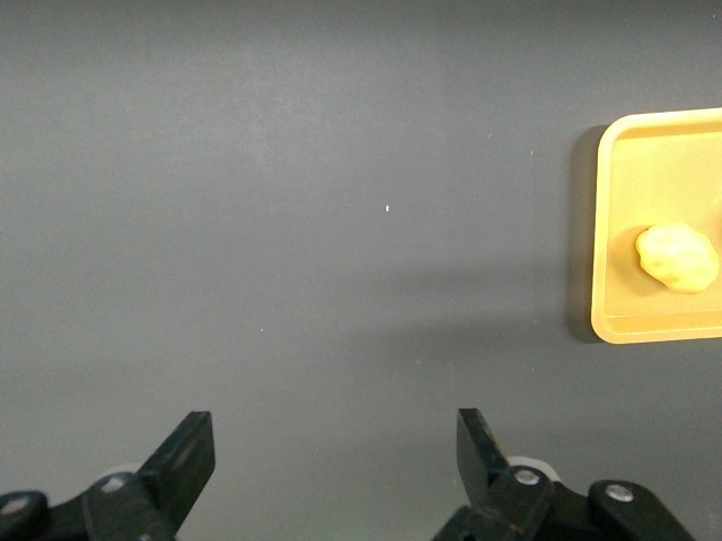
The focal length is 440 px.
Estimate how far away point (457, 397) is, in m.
0.572
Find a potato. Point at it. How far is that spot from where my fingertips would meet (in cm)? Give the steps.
Where the fingertips would meet: pixel (337, 440), depth ≈ 16.4 cm
Potato: pixel (677, 255), depth ≈ 47.2 cm
Ahead = object depth - fingertip depth = 47.2 - 16.4 = 30.8 cm
Right of the fingertips ≈ 35.1 cm
Down from the fingertips ≈ -8.4 cm
Distance = √(ahead² + right² + down²) = √(30.8² + 35.1² + (-8.4)²) = 47.4 cm
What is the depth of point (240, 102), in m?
0.494
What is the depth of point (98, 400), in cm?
57.8
